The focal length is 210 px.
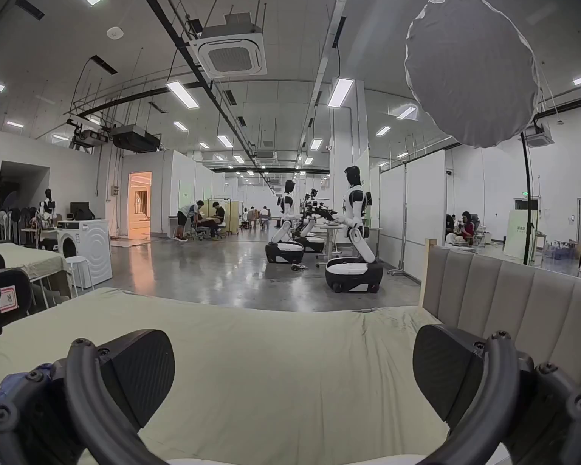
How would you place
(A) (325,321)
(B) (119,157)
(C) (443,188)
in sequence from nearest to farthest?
(A) (325,321), (C) (443,188), (B) (119,157)

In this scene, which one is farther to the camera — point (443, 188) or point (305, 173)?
point (305, 173)

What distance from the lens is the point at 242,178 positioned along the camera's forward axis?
8.118 meters

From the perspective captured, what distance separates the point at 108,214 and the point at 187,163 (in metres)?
3.601

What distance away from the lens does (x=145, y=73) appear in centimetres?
419.2

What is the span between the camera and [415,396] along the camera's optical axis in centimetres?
41.5

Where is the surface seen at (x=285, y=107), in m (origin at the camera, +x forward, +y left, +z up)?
(7.258, 0.174, 4.733)

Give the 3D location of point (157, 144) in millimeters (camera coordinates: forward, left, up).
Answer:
(6385, 4817, 3131)

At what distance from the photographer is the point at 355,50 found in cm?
409.9

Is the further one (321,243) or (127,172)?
(127,172)

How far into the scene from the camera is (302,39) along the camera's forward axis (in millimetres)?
3847

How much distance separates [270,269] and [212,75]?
3.563 metres

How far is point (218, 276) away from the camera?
10.570 ft

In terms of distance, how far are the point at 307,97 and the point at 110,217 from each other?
8.273 m

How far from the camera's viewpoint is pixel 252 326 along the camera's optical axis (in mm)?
879

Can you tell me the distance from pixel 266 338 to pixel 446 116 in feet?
4.778

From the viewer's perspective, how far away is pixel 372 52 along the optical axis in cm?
403.3

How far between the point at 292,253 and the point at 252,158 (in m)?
5.490

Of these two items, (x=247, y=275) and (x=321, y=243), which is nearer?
(x=247, y=275)

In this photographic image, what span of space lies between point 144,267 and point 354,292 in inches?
139.32

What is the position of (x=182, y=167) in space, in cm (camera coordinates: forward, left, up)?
(717.9, 406.8, 242.7)

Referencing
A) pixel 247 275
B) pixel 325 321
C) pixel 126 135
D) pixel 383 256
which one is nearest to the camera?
pixel 325 321

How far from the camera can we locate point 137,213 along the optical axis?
6832mm
